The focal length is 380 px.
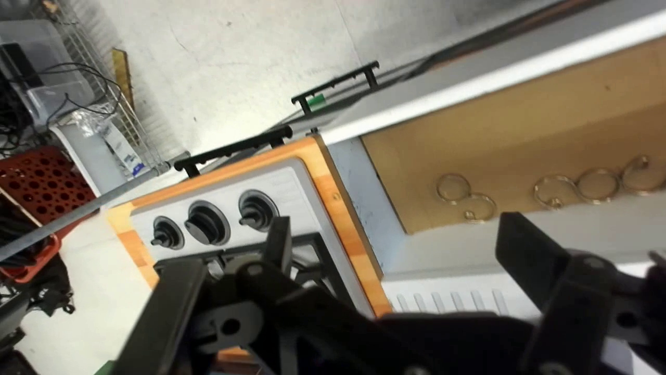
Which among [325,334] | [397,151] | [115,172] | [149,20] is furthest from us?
[115,172]

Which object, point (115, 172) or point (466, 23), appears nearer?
point (466, 23)

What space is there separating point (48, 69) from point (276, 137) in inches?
48.97

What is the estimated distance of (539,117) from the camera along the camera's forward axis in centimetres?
36.0

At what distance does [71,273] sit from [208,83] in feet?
5.623

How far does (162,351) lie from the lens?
0.082 metres

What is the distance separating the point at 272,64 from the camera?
3.322 feet

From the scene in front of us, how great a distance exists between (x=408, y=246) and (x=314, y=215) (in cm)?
13.0

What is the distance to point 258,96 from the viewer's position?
1.077 meters

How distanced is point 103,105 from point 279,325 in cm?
152.1

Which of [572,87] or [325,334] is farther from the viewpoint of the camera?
[572,87]

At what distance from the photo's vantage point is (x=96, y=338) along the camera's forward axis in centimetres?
237.3

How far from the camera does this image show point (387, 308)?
16.33 inches

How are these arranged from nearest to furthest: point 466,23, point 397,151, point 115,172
point 397,151 < point 466,23 < point 115,172

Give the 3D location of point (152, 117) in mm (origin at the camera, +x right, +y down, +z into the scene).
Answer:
(-615, -243, 1305)

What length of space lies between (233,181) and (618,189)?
0.382 meters

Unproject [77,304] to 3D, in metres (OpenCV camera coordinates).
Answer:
(-1.538, 0.700, 2.300)

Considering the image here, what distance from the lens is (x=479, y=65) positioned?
34.3 centimetres

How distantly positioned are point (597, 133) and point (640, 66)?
6.2 cm

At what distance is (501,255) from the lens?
0.159 metres

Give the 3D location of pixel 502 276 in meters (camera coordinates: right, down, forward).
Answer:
(0.149, 0.077, 0.334)

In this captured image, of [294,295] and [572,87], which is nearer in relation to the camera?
[294,295]

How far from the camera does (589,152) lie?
356 millimetres
